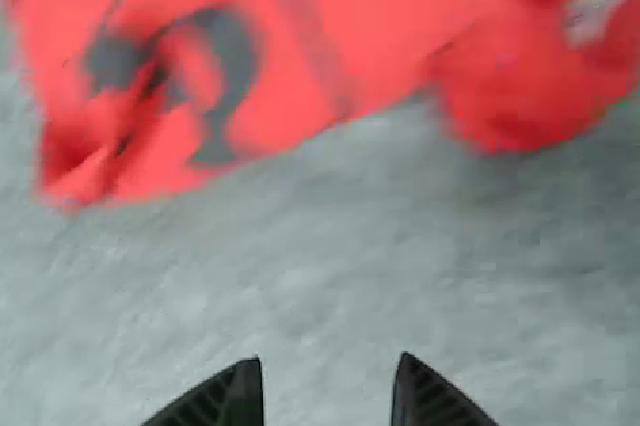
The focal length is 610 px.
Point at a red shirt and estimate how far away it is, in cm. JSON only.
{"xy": [275, 40], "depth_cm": 19.6}
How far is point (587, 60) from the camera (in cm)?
20.5
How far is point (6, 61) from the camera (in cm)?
27.5
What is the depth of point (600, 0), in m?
0.195
